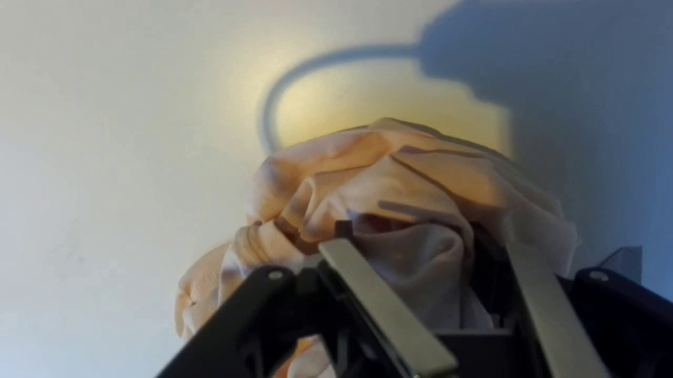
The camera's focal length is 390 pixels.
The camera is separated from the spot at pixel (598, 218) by 0.204 m.
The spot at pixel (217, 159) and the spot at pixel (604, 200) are 0.212 m apart.
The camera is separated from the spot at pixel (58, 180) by 0.248 m.
